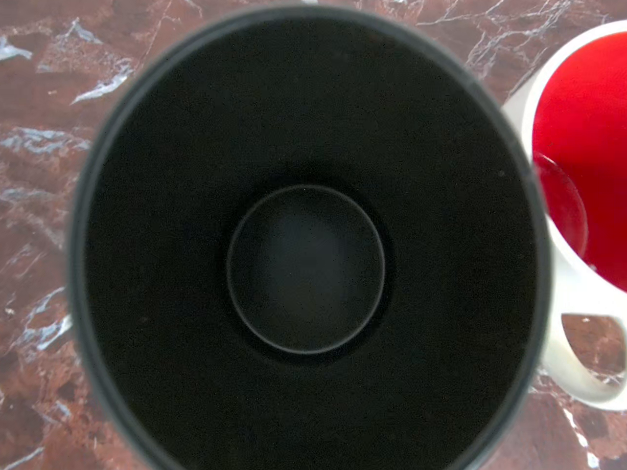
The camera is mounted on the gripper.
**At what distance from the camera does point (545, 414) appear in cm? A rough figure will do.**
16 cm

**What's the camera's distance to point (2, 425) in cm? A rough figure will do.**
15 cm

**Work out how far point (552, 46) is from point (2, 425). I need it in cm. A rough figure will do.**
35 cm

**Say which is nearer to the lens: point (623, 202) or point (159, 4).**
point (623, 202)

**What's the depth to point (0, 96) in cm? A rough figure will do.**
19 cm

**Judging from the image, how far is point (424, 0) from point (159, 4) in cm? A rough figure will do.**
16 cm

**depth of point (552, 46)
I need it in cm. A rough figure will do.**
20 cm

